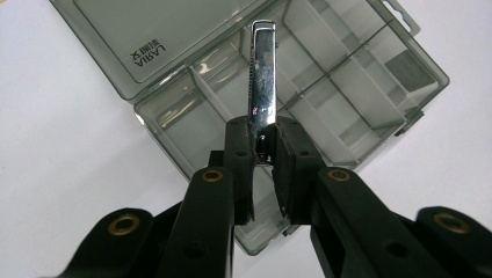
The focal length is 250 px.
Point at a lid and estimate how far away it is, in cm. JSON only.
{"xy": [138, 46], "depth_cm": 19.9}
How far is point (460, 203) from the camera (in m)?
0.220
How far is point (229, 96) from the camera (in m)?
0.215
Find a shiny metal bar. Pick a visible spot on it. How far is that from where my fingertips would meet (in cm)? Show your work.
Where the fingertips would meet: at (268, 143), depth ≈ 11.2 cm
Shiny metal bar: at (261, 112), depth ≈ 11.7 cm
Ahead = object depth - fingertip depth = 11.7 - 11.2 = 0.5 cm
Right of the fingertips ≈ -0.3 cm
Down from the fingertips ≈ -1.4 cm
Distance = √(ahead² + right² + down²) = √(0.5² + (-0.3)² + (-1.4)²) = 1.5 cm
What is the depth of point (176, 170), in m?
0.205
